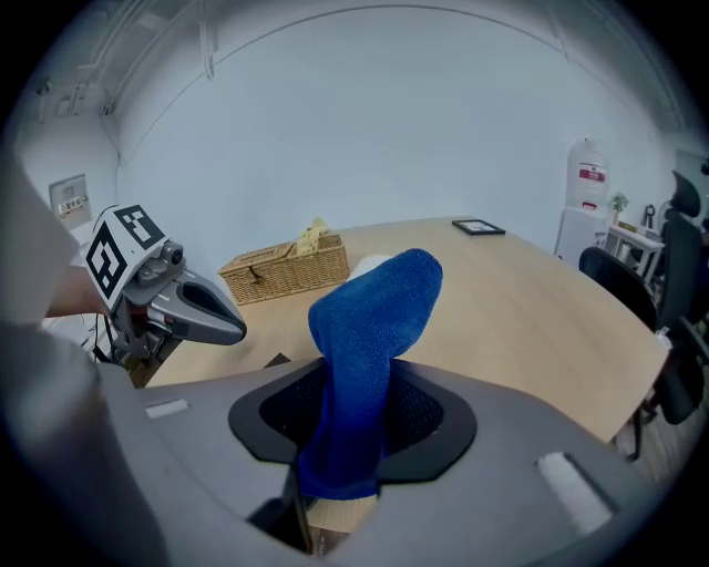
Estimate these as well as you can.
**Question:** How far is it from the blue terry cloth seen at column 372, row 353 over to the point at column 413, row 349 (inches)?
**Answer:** 5.7 inches.

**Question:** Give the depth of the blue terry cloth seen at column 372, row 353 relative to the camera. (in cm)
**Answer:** 8.5 centimeters.

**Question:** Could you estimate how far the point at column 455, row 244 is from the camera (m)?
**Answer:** 0.487 meters.

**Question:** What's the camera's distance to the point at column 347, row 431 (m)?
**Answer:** 0.078 meters.

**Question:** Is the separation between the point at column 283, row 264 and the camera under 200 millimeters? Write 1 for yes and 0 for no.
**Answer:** 0

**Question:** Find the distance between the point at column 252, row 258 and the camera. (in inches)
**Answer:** 14.1 inches.

